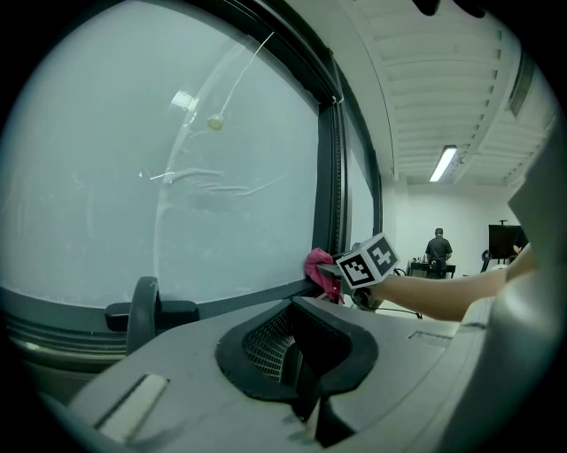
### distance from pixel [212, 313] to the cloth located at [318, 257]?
approximately 27.1 cm

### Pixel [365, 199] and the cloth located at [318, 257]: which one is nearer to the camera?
the cloth located at [318, 257]

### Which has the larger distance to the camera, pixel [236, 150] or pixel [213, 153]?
pixel [236, 150]

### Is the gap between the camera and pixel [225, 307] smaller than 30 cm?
yes

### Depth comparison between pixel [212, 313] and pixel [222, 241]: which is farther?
pixel [222, 241]

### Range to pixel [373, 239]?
approximately 19.6 cm

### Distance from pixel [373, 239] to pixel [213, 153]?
approximately 30.1 cm

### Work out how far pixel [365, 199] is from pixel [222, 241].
approximately 130.7 cm

